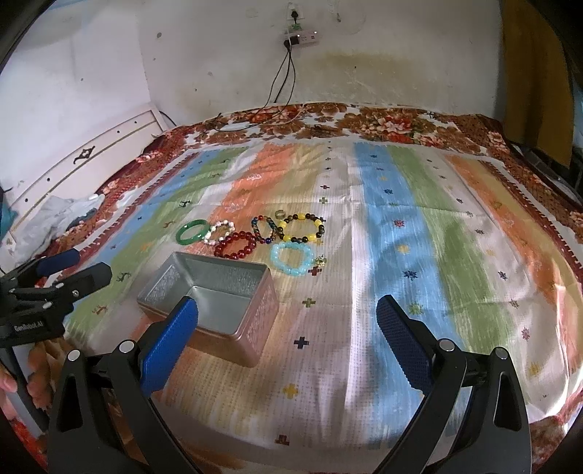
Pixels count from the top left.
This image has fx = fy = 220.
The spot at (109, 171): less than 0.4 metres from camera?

no

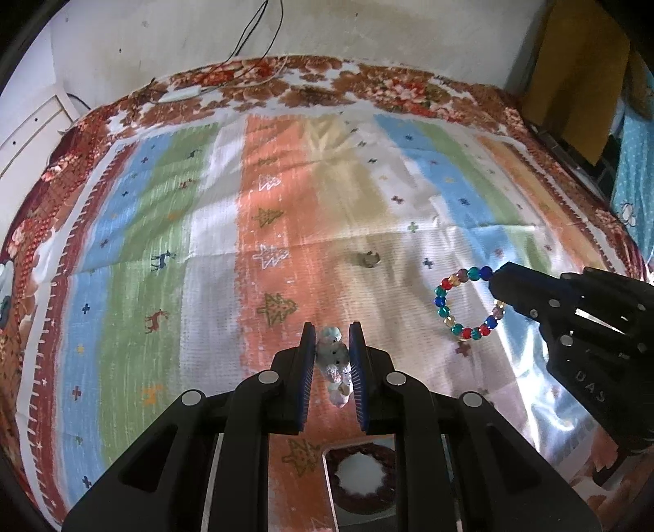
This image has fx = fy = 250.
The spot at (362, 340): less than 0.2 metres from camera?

yes

